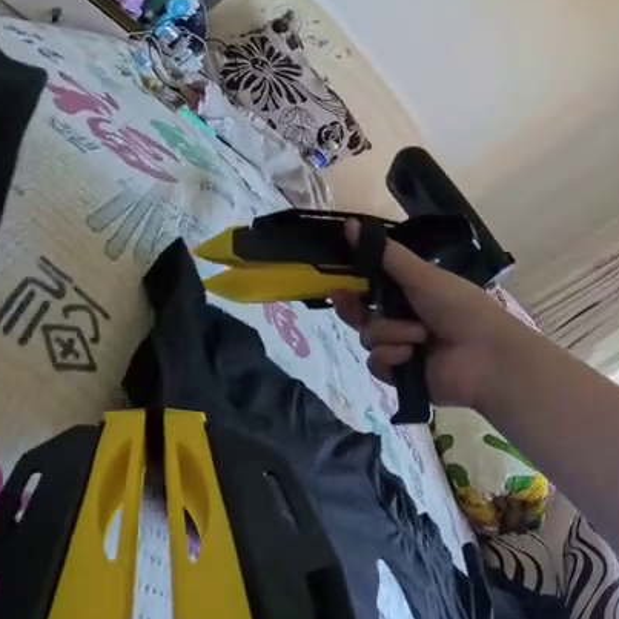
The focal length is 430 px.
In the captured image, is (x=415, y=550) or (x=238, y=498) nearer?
(x=238, y=498)

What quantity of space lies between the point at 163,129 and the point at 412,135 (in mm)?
1544

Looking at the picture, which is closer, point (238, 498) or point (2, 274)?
point (238, 498)

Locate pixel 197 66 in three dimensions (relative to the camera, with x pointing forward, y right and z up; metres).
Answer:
(1.205, -0.280, 0.746)

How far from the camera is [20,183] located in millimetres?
219

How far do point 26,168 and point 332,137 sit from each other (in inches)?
59.20

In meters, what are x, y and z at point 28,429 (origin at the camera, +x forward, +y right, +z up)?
(0.134, -0.105, -0.043)

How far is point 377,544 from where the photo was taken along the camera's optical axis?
1.230 feet

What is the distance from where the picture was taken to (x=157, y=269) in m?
0.27

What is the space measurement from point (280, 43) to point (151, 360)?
157.6 cm

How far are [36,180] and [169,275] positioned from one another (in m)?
0.11

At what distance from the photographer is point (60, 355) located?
0.17 meters

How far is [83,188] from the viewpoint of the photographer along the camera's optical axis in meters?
0.28

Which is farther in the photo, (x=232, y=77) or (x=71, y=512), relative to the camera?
(x=232, y=77)

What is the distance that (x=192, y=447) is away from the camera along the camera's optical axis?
98 millimetres

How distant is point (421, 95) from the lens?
73.33 inches

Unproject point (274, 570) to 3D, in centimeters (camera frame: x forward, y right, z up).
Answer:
(7.0, -0.4, -4.7)

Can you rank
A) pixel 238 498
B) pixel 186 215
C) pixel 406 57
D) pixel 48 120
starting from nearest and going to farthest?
1. pixel 238 498
2. pixel 48 120
3. pixel 186 215
4. pixel 406 57

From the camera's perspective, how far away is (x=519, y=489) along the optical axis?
107.3 cm

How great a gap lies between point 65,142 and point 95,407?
25.8 cm

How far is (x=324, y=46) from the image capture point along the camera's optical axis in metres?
1.67

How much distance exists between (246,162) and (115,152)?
30.75 inches

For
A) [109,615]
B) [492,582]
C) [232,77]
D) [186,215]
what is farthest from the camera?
[232,77]
